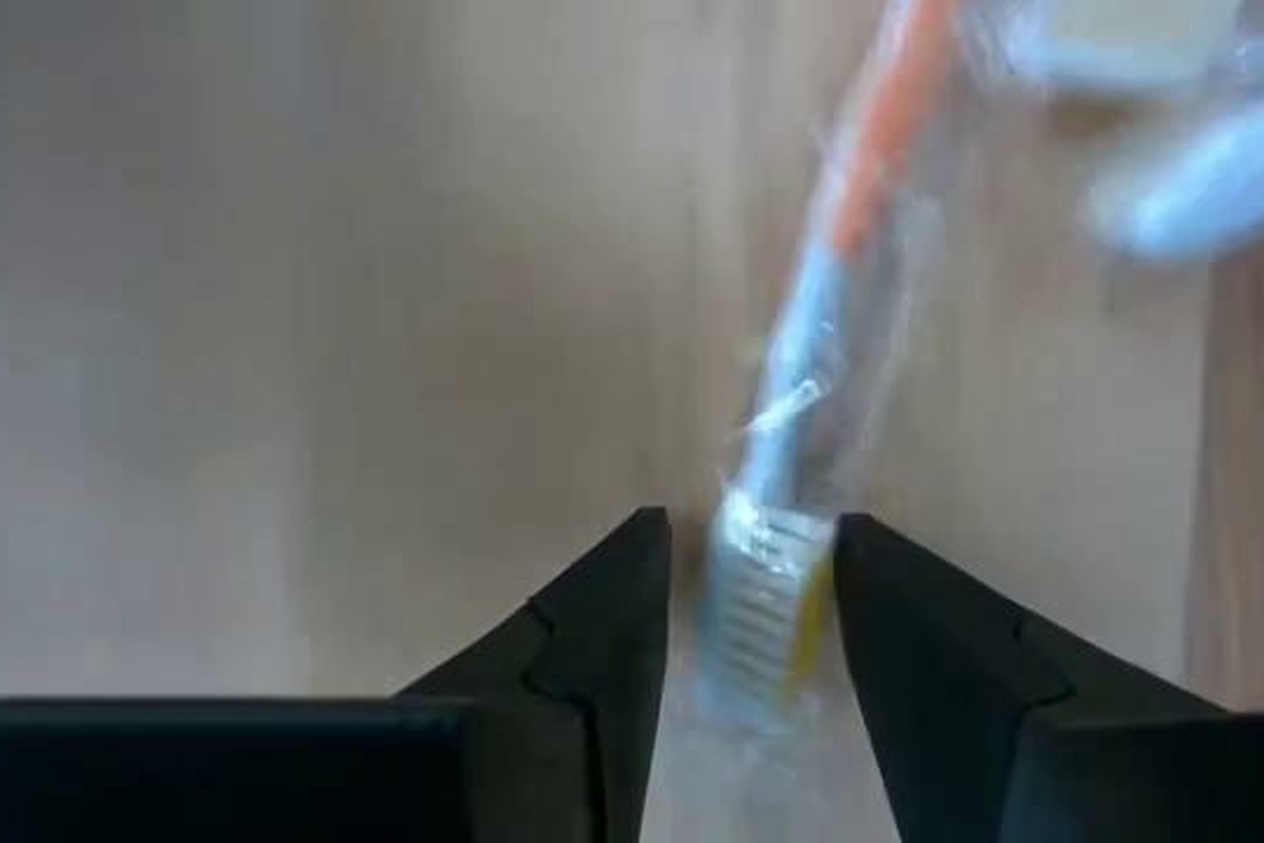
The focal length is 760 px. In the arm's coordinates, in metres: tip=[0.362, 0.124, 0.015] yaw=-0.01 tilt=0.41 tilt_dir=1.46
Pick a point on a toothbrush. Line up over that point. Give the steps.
Toothbrush: pixel (1216, 174)
Going straight down, the gripper lands at: (756, 558)
Error right in the image: about 0.062 m
Error up in the image: about 0.054 m
Image right, in the arm's axes = (cos(yaw), sin(yaw)) = (cos(-0.01), sin(-0.01)) = (1.000, -0.010)
Image up, in the arm's axes = (-sin(yaw), cos(yaw)) = (0.010, 1.000)
Move = error right * image right + error up * image up = 0.062 * (1.000, -0.010) + 0.054 * (0.010, 1.000) = (0.063, 0.053) m
Target = tip + move = (0.362, 0.124) + (0.063, 0.053) = (0.425, 0.177) m
Length of the move = sqrt(0.063^2 + 0.053^2) = 0.082 m
Lined up before moving (within 0.02 m)? 0.082 >= 0.02, so no
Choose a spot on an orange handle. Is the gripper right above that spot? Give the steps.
Orange handle: pixel (909, 90)
Going straight down, the gripper lands at: (756, 558)
Error right in the image: about 0.022 m
Error up in the image: about 0.069 m
Image right, in the arm's axes = (cos(yaw), sin(yaw)) = (cos(-0.01), sin(-0.01)) = (1.000, -0.010)
Image up, in the arm's axes = (-sin(yaw), cos(yaw)) = (0.010, 1.000)
Move = error right * image right + error up * image up = 0.022 * (1.000, -0.010) + 0.069 * (0.010, 1.000) = (0.023, 0.069) m
Target = tip + move = (0.362, 0.124) + (0.023, 0.069) = (0.385, 0.193) m
Length of the move = sqrt(0.023^2 + 0.069^2) = 0.073 m
Lined up (within 0.02 m)? 0.073 >= 0.02, so no
